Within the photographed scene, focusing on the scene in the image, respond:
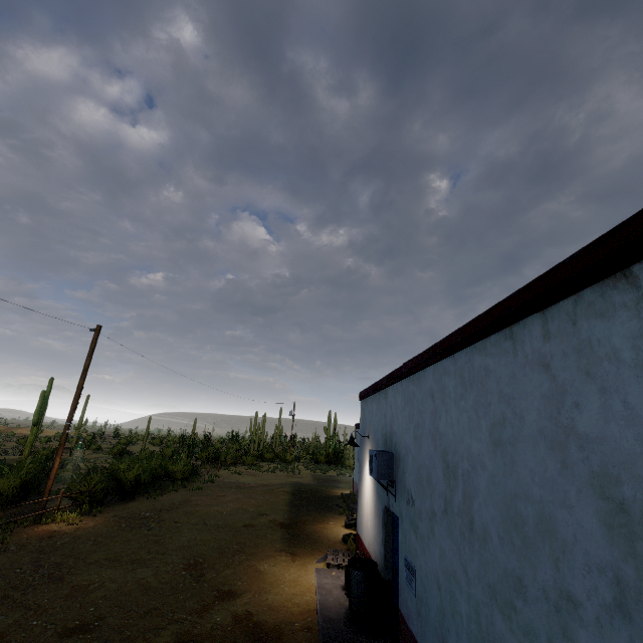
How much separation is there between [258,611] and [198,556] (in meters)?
3.28

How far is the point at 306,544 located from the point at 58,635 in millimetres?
7011

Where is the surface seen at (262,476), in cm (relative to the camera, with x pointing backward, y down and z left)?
(-2841, 1371, 519)

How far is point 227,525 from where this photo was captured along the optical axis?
40.1ft

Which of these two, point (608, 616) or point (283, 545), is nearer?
point (608, 616)

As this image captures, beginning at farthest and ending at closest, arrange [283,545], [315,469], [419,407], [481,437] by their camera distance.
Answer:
[315,469], [283,545], [419,407], [481,437]

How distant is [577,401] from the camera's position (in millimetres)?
2381

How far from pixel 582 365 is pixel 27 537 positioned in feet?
50.3

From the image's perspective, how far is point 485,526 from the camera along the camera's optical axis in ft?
11.1

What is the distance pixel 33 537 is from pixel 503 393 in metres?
14.6

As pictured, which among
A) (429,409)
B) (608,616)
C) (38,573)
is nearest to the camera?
(608,616)

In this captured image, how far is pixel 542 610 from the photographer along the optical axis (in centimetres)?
253

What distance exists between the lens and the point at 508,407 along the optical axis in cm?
317

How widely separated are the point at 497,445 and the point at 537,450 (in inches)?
22.7

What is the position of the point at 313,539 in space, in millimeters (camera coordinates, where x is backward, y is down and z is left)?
(-11461, 7754, 269)

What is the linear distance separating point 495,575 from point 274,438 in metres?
69.4

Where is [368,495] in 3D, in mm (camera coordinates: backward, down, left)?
(-8992, 4875, -1307)

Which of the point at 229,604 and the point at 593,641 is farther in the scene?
the point at 229,604

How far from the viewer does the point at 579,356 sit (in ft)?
7.87

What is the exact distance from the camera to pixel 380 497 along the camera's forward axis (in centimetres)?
769

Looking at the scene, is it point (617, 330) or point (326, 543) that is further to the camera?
point (326, 543)

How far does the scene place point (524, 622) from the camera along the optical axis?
270 cm

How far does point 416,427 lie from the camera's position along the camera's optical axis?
18.6 feet
